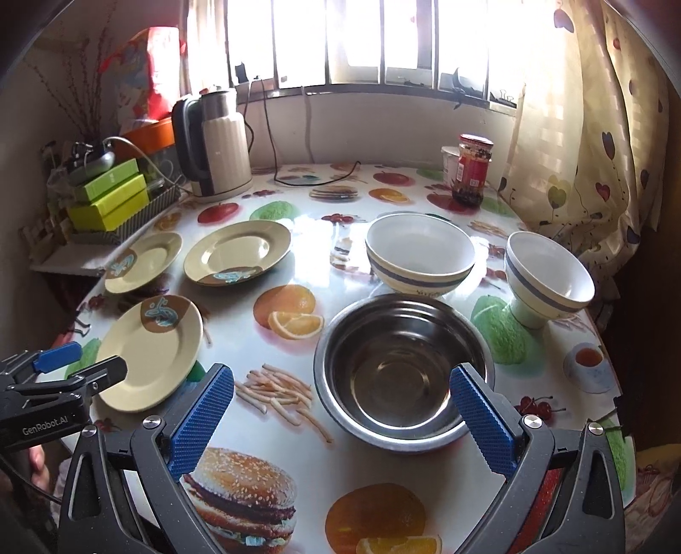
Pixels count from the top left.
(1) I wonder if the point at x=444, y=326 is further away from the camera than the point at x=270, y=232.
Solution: No
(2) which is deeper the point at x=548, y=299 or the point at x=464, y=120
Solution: point at x=464, y=120
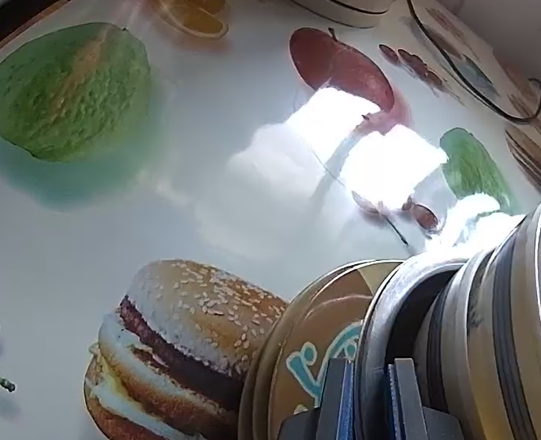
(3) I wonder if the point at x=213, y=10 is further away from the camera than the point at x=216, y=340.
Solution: Yes
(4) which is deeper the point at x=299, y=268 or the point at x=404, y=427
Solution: point at x=299, y=268
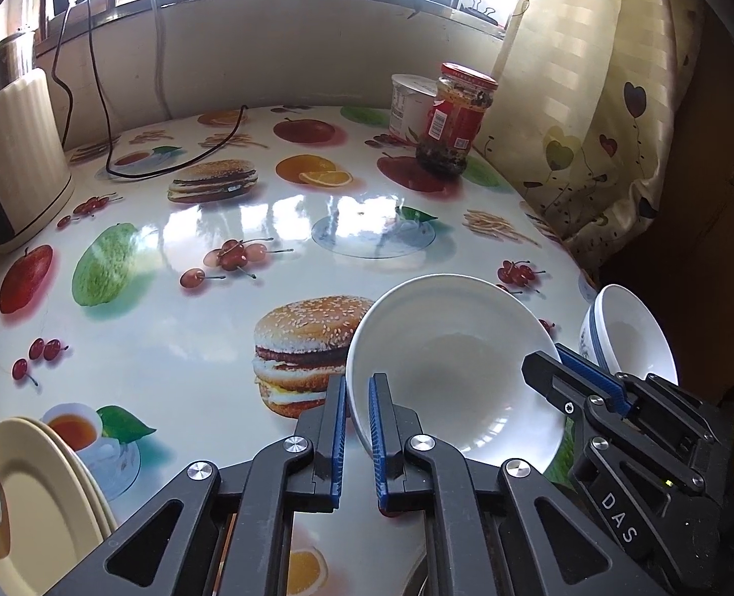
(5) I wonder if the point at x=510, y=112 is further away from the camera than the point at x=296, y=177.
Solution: Yes
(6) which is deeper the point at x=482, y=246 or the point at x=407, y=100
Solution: point at x=407, y=100
